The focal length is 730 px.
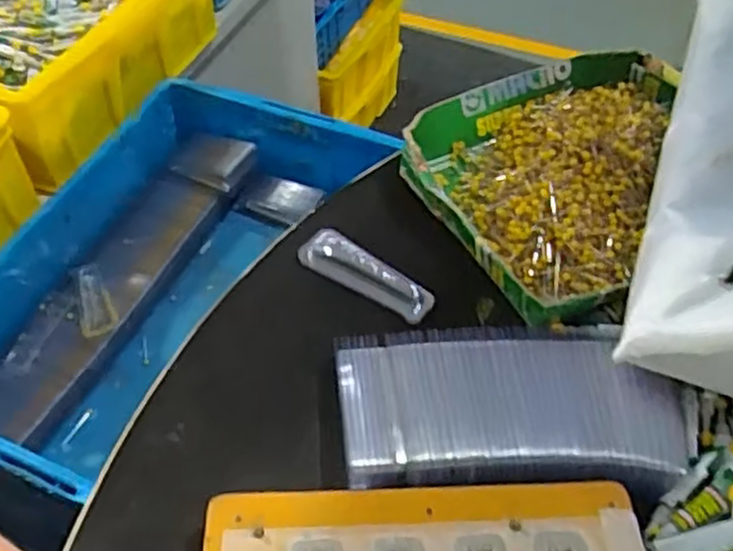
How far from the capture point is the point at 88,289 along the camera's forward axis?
2.692 feet

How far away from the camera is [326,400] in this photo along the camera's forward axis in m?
0.482

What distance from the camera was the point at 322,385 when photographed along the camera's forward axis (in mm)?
487

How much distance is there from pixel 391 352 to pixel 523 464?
11.0 cm

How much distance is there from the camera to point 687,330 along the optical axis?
0.414m

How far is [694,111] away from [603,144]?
0.229 feet

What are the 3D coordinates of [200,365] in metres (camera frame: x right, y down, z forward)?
(-0.112, 0.060, 0.493)

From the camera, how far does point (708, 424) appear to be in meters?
0.463

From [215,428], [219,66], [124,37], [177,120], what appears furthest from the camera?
[219,66]

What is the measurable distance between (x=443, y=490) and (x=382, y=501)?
34 millimetres

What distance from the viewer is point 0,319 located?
75.7 cm

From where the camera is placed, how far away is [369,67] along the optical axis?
1.878 m

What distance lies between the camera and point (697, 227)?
0.464 meters

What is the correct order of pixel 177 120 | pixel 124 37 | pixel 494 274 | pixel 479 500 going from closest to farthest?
pixel 479 500 → pixel 494 274 → pixel 124 37 → pixel 177 120

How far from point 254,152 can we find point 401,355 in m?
0.536

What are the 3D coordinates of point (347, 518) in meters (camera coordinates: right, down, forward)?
(-0.010, 0.128, 0.388)

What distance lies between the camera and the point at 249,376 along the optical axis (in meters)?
0.489

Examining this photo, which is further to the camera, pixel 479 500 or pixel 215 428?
pixel 215 428

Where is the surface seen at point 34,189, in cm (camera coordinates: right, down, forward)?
(-37.2, -9.6, 82.3)

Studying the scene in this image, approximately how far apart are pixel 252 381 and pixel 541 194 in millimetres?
251

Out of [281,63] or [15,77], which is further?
[281,63]

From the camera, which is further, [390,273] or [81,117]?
[81,117]

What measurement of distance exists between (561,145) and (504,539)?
32.3 cm
